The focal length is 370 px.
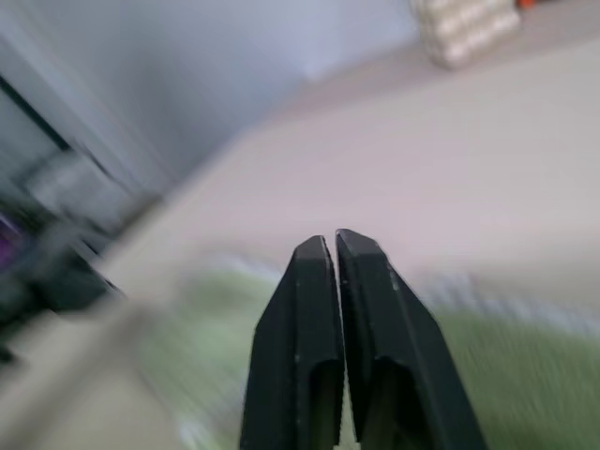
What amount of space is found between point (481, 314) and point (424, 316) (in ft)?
0.375

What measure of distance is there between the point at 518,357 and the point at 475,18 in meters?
0.382

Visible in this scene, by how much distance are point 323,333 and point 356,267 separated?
0.017 m

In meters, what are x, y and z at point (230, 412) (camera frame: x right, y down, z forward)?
(-0.035, 0.101, 0.198)

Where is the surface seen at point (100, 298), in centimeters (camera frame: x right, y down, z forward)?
(-10.3, 3.9, 19.5)

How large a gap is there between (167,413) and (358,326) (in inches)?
8.15

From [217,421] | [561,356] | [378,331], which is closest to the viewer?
[378,331]

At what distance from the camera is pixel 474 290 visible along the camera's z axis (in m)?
0.175

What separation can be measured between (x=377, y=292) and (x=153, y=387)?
24.0 cm

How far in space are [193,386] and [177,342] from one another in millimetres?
57

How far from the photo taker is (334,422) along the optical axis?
0.063m

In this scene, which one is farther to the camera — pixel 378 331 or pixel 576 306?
pixel 576 306

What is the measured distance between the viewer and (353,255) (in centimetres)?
7.7

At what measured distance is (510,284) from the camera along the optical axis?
0.168 metres

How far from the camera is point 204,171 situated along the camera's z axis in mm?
645

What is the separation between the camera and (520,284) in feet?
0.541

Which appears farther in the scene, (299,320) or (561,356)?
(561,356)

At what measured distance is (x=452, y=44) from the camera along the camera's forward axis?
0.408 m

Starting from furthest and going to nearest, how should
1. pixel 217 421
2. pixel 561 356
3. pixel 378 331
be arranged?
pixel 217 421 > pixel 561 356 > pixel 378 331

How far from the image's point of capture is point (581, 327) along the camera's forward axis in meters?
0.138

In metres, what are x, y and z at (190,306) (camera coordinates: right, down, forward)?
(-0.088, 0.069, 0.311)

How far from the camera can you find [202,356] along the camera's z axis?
0.818ft
